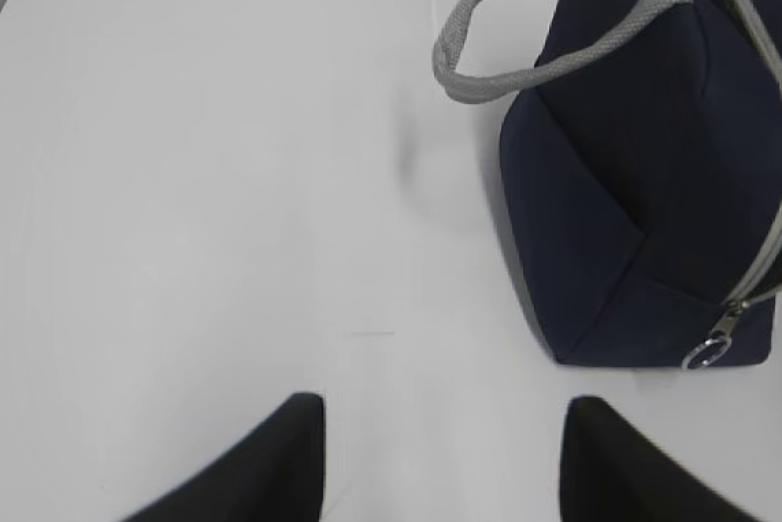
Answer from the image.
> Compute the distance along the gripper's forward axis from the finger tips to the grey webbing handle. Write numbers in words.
twenty-nine centimetres
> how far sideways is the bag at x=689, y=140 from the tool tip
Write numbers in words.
right eleven centimetres
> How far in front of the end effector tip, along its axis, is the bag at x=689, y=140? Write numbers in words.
twenty-one centimetres
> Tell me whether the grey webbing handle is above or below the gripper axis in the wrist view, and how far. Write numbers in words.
up five centimetres
